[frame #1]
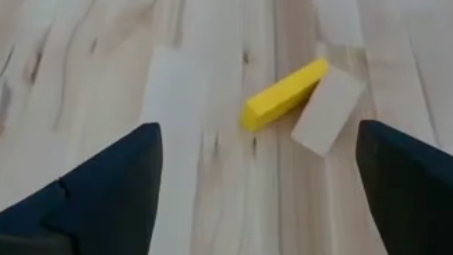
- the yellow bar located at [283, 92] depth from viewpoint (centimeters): 31.4
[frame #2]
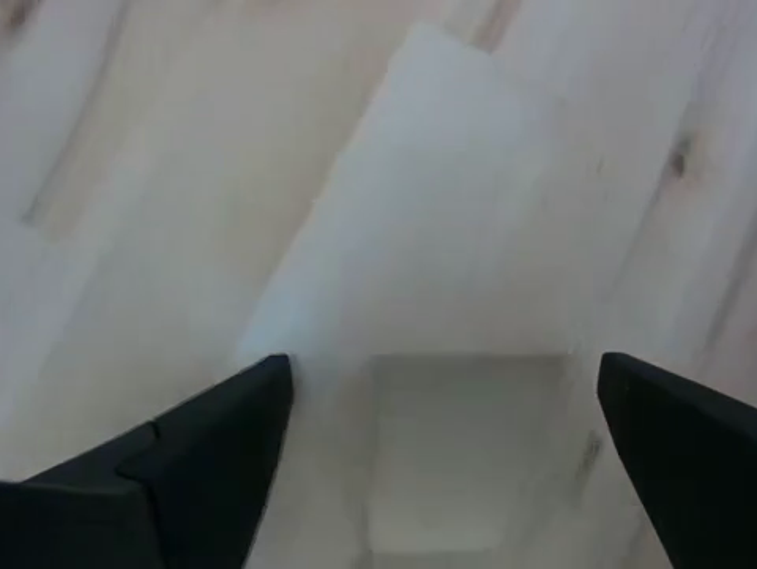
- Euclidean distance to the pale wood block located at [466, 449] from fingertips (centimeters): 1.6
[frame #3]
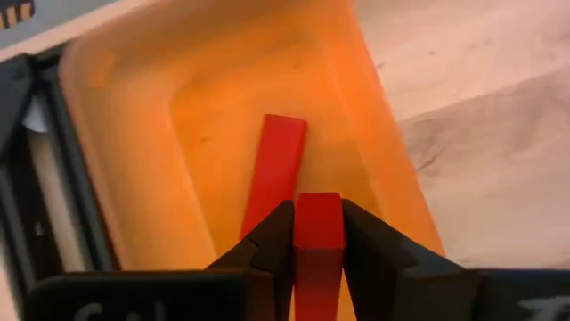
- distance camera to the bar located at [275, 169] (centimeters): 16.8
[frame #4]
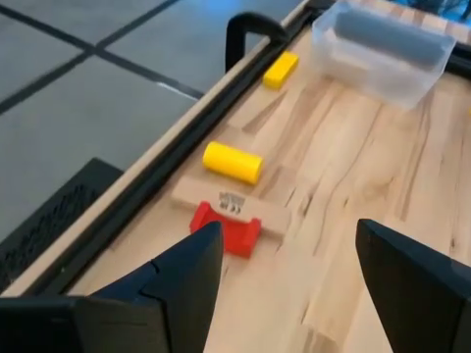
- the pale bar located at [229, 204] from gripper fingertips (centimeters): 21.4
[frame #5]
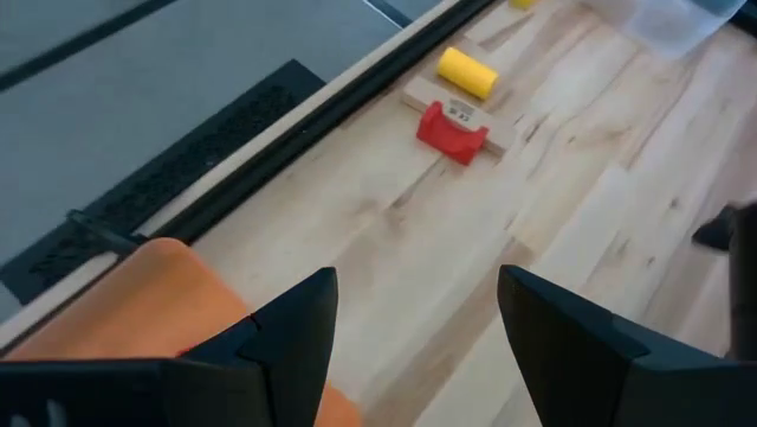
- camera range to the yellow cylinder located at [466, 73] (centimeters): 39.8
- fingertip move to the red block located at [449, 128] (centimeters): right by 5.4 / up by 0.9 / forward by 28.7
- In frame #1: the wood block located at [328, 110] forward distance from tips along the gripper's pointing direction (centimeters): 19.0
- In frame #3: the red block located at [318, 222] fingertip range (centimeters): 2.3
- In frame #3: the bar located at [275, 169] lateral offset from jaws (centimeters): left by 1.7
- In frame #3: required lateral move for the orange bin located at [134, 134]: left
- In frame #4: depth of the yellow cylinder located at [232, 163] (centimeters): 34.1
